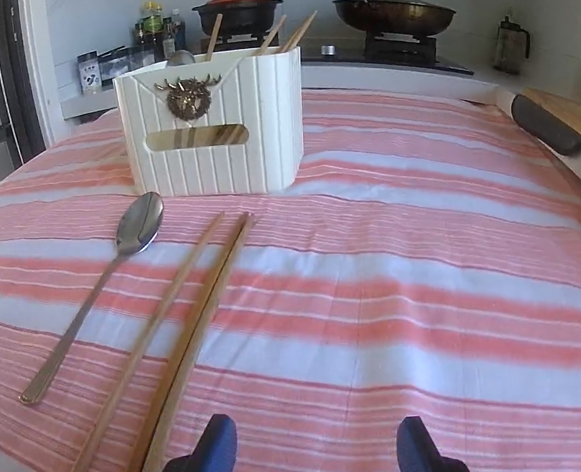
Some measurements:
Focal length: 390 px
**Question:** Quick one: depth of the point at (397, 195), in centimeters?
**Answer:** Approximately 33.5cm.

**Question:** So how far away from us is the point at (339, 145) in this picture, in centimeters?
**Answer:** 44.5cm or so.

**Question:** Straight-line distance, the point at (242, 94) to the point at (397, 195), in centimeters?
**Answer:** The distance is about 15.9cm.

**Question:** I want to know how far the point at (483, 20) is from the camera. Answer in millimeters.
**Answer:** It's roughly 1061mm from the lens.

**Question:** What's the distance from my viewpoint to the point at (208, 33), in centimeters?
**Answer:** Looks like 99.6cm.

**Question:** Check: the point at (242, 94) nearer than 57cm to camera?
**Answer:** yes

